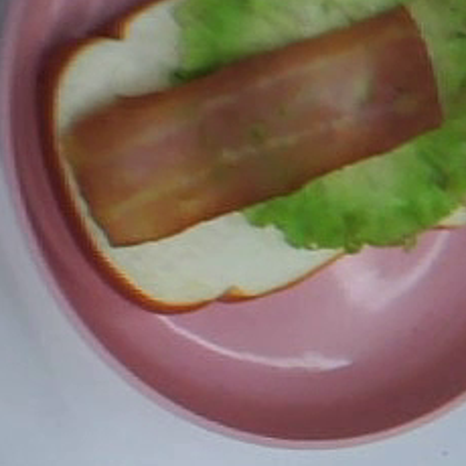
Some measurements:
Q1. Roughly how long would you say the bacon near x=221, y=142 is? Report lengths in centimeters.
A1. approximately 12.4 centimeters

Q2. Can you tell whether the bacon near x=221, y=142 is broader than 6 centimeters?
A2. no

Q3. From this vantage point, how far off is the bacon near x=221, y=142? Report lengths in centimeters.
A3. approximately 31.4 centimeters

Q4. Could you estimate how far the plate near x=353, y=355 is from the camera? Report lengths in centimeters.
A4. approximately 35.9 centimeters

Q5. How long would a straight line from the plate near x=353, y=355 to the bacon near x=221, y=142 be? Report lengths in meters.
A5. approximately 0.100 meters

